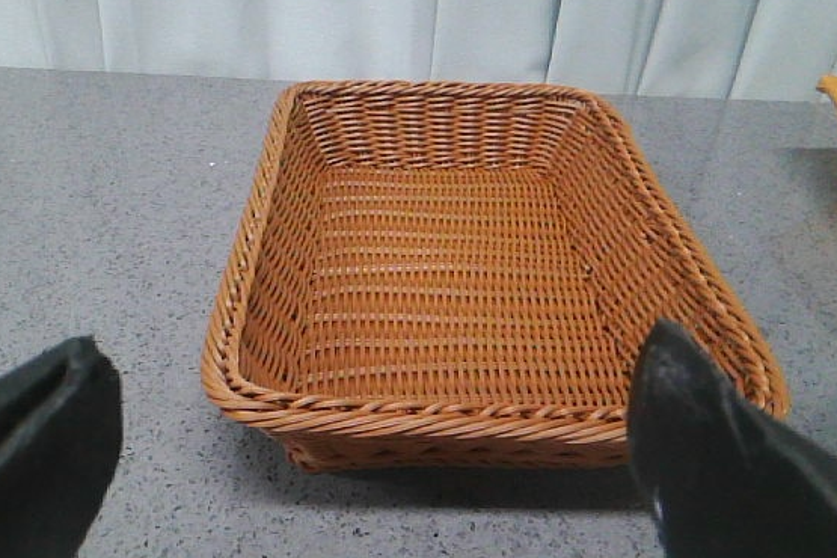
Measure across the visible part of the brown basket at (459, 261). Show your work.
Real size ≈ 24.1 cm
Edges: (223, 277), (715, 269)
Size in the image = √((715 - 223)² + (277 - 269)²) = 492 px
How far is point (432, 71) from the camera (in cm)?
72.7
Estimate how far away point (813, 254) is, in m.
0.511
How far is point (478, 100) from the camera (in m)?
0.551
